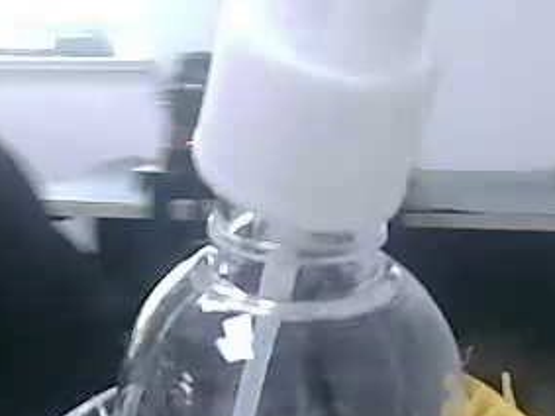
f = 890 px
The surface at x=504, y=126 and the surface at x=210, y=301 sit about 6.7 ft from each other.
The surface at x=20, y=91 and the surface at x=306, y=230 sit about 7.3 ft from each other.
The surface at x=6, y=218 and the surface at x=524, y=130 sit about 4.9 ft from each other.
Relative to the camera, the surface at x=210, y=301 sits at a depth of 0.3 ft.
